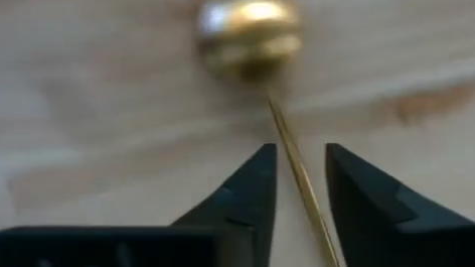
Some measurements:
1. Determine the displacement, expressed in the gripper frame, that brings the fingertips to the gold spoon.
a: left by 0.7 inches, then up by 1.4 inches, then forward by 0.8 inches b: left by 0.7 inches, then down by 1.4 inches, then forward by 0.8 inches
a
